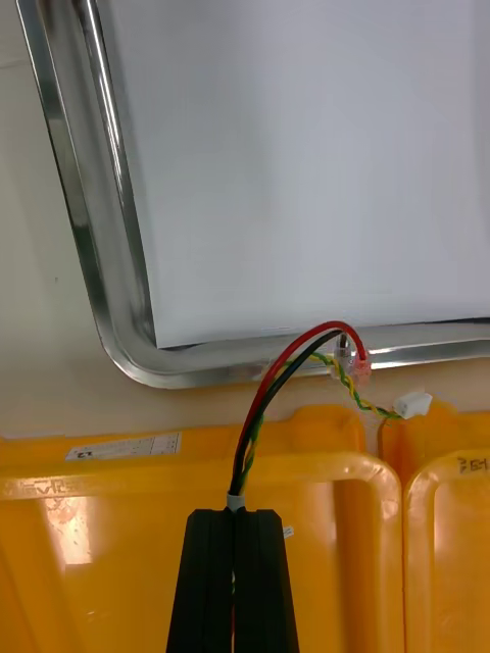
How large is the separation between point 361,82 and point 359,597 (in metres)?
0.337

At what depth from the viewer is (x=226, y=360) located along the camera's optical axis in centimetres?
23.1

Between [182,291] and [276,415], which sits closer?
[182,291]

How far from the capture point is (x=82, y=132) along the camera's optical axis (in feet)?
0.677

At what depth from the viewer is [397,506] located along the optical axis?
0.200 metres

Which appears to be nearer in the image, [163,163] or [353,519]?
[163,163]

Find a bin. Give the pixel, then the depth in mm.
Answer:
(133, 490), 209 mm

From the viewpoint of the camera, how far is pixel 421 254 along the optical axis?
0.731 feet

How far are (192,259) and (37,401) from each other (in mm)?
150

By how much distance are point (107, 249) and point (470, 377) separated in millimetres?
229

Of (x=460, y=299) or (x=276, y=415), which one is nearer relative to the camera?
(x=460, y=299)

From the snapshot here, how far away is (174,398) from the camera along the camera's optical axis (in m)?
0.270

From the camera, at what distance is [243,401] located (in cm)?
26.6

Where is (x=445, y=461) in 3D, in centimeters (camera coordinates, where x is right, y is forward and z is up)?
(10.0, 19.0, -6.5)

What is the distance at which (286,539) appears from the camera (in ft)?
0.950

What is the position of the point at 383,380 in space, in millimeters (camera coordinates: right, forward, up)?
(93, 254, -34)

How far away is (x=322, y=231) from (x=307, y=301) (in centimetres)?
4.1

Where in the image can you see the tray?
[98,277]

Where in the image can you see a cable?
(264, 403)

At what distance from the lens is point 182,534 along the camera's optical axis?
295mm
